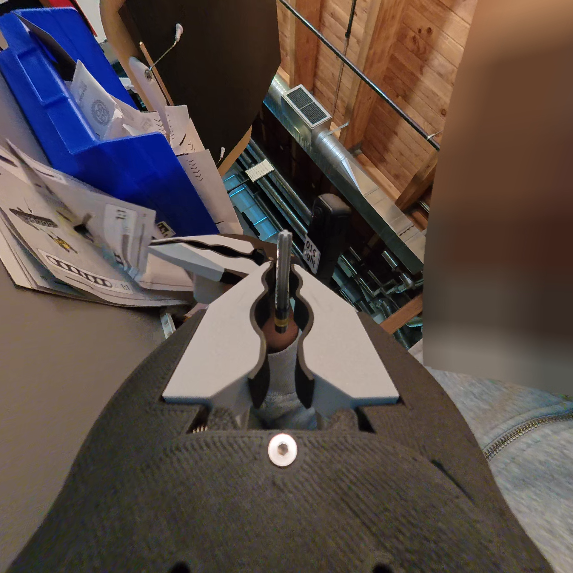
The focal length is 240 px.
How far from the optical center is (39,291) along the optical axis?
0.12 meters

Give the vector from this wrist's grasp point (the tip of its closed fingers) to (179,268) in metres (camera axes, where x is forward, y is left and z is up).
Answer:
(0.116, 0.120, 0.005)

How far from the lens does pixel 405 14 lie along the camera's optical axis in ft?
7.42

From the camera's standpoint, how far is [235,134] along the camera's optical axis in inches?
22.54

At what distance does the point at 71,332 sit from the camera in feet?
0.41

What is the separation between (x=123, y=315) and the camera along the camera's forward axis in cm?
18.1

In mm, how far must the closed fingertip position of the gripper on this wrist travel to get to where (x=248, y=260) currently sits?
96

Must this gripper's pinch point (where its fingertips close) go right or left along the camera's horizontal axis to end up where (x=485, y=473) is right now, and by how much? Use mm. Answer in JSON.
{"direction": "right", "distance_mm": 42}

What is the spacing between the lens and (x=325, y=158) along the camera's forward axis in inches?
125.17

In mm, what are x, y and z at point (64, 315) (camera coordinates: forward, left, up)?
(127, 118, -16)

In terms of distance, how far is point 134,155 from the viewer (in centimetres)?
23.3

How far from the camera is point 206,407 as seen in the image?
0.206 ft

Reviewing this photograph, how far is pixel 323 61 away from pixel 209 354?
15.071 feet

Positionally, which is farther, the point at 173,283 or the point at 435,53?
the point at 435,53

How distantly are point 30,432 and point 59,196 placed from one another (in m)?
0.18

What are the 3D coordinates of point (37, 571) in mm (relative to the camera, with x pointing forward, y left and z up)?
(39, 40, -46)

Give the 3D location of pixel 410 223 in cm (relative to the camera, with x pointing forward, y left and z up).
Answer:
(290.4, -149.8, 76.2)

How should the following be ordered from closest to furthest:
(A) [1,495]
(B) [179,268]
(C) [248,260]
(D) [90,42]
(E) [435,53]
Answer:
(A) [1,495]
(C) [248,260]
(B) [179,268]
(D) [90,42]
(E) [435,53]

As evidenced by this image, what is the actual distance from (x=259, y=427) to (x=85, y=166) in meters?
0.34

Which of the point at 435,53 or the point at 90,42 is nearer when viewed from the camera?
the point at 90,42

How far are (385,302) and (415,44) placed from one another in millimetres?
3353

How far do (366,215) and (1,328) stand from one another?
341.3 cm

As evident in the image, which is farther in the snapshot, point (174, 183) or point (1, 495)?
point (174, 183)

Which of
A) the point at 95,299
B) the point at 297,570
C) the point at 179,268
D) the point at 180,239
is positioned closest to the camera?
the point at 297,570

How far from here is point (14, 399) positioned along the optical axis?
8.3 cm

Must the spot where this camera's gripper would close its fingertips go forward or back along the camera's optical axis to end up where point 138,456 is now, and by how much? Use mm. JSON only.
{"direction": "back", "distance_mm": 100}

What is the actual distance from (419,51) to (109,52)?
435.0cm
